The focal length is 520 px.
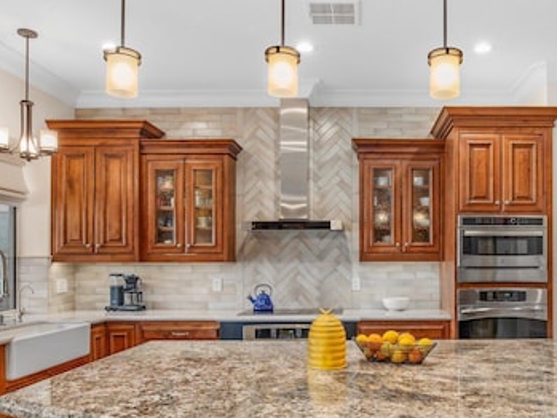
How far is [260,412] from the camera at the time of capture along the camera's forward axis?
1.50 meters

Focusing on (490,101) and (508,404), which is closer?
(508,404)

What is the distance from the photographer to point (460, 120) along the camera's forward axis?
13.3 feet

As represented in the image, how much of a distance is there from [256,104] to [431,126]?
1.71 meters

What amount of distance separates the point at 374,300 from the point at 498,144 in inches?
73.0

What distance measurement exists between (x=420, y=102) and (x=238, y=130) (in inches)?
69.9

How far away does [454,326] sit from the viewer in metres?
4.00

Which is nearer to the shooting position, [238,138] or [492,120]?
[492,120]

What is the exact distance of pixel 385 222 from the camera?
4642 mm

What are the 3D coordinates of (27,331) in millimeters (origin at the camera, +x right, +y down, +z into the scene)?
(-1686, 852, 3840)

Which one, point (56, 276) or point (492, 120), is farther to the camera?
point (56, 276)

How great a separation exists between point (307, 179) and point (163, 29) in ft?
5.72

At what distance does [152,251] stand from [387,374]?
331 cm

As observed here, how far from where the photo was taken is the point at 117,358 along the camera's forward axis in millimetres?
2487

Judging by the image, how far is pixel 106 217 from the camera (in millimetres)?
4900

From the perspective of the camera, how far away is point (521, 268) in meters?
3.87

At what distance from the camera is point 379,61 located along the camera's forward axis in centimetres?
428

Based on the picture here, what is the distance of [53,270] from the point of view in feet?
16.6

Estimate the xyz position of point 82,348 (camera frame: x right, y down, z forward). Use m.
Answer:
(-1.47, 1.08, 4.20)

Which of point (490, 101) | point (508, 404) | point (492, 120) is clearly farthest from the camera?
point (490, 101)

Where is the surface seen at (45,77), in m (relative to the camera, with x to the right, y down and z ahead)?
(-1.96, -1.12, 5.00)

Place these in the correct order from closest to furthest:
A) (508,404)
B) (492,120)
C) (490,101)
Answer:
1. (508,404)
2. (492,120)
3. (490,101)

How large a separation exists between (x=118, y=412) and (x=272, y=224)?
313 cm
